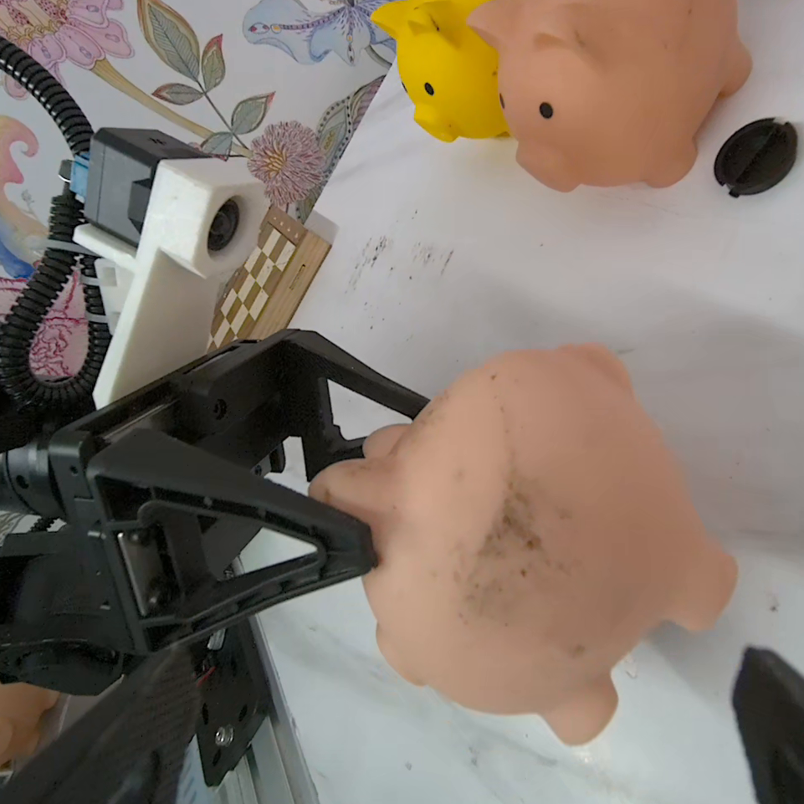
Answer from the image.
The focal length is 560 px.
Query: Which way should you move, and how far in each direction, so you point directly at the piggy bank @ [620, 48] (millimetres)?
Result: 63 mm to the right / 94 mm up
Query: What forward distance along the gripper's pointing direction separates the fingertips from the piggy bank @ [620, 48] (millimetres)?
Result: approximately 193 mm
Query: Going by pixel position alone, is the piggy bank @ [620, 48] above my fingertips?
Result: yes
